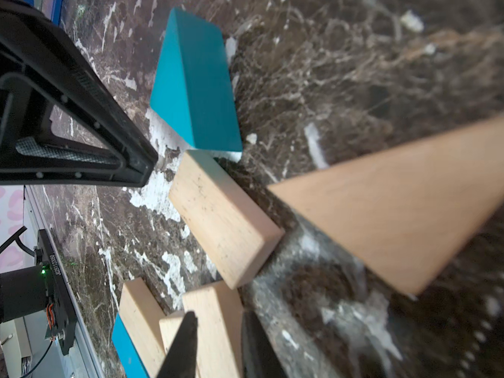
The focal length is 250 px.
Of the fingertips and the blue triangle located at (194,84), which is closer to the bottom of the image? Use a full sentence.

The fingertips are nearer the bottom of the image than the blue triangle located at (194,84).

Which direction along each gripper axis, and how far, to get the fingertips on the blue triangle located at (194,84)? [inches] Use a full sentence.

It's 0.4 inches left, 3.0 inches up and 1.8 inches forward in the gripper's frame.

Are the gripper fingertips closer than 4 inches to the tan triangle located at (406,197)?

yes

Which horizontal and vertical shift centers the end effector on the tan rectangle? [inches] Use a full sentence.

To line the gripper up with the tan rectangle, it should move 0.1 inches right and 1.0 inches up.

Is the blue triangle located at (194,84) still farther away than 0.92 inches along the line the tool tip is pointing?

yes

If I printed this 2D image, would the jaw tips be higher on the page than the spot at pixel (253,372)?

Yes.

